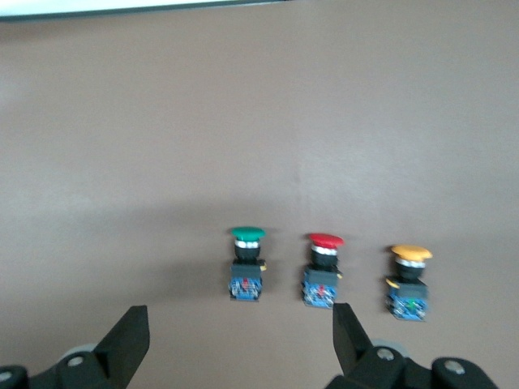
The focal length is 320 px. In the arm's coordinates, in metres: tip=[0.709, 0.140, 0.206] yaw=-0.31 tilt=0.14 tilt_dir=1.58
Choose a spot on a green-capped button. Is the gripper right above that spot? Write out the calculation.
Green-capped button: at (246, 234)
Spot straight below the gripper: (257, 253)
Gap right in the picture: about -0.012 m
Gap up in the picture: about 0.021 m
Picture right, in the arm's axes = (cos(yaw), sin(yaw)) = (cos(-0.31), sin(-0.31)) = (0.952, -0.305)
Picture up, in the arm's axes = (-sin(yaw), cos(yaw)) = (0.305, 0.952)
Move = gap right * picture right + gap up * picture up = -0.012 * (0.952, -0.305) + 0.021 * (0.305, 0.952) = (-0.005, 0.024) m
Target = tip + move = (0.709, 0.140) + (-0.005, 0.024) = (0.704, 0.164) m
Length of the move = sqrt((-0.005)^2 + 0.024^2) = 0.025 m
Lined up (within 0.02 m)? 0.025 >= 0.02, so no
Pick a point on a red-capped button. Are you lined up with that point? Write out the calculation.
Red-capped button: at (325, 241)
Spot straight below the gripper: (257, 253)
Gap right in the picture: about 0.073 m
Gap up in the picture: about 0.013 m
Picture right, in the arm's axes = (cos(yaw), sin(yaw)) = (cos(-0.31), sin(-0.31)) = (0.952, -0.305)
Picture up, in the arm's axes = (-sin(yaw), cos(yaw)) = (0.305, 0.952)
Move = gap right * picture right + gap up * picture up = 0.073 * (0.952, -0.305) + 0.013 * (0.305, 0.952) = (0.073, -0.010) m
Target = tip + move = (0.709, 0.140) + (0.073, -0.010) = (0.782, 0.130) m
Length of the move = sqrt(0.073^2 + (-0.010)^2) = 0.074 m
Lined up (within 0.02 m)? 0.074 >= 0.02, so no
